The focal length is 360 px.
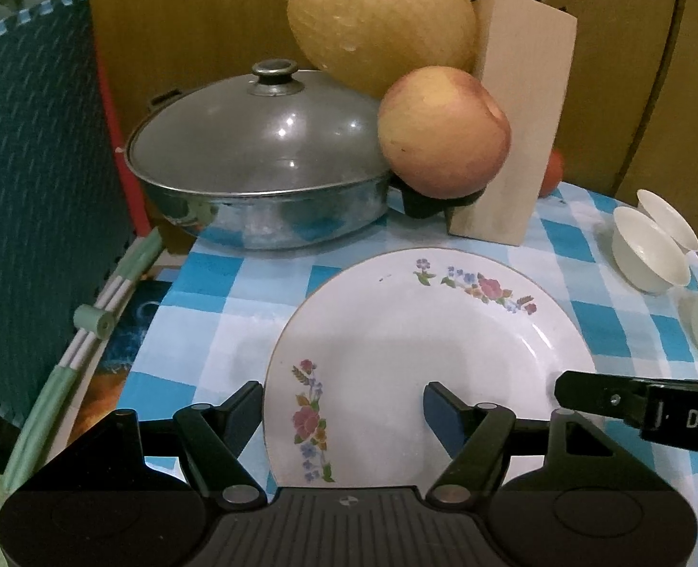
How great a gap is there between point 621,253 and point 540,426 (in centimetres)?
30.1

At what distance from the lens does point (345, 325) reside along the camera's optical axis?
0.172 metres

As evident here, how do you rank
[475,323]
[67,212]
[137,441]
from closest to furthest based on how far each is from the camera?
[137,441] → [475,323] → [67,212]

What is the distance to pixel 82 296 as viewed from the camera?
1.759 feet

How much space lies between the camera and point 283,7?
0.312m

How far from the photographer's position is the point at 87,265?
1.775 ft

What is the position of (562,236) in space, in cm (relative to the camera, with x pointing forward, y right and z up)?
(32.4, 22.1, 5.2)

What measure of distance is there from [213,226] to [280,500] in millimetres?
206

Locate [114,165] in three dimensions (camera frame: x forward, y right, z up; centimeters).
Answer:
(55.7, -45.1, 23.5)

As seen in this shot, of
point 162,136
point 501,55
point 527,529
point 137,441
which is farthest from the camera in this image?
point 162,136

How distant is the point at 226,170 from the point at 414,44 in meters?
0.200

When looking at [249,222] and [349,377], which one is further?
[249,222]

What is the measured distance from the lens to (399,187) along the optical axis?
23.2 centimetres

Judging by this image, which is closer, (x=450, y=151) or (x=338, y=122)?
(x=450, y=151)

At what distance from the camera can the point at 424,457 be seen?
0.143 metres

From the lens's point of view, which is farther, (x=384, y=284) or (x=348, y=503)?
(x=384, y=284)

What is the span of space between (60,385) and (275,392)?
21.27 inches

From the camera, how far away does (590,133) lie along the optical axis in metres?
0.352

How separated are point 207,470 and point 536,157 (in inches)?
11.75

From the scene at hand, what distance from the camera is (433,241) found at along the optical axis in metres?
0.300

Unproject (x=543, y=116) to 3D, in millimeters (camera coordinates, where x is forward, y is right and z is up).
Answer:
(230, 152, 134)

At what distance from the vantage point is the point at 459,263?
19.1cm

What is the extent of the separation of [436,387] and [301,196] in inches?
5.07
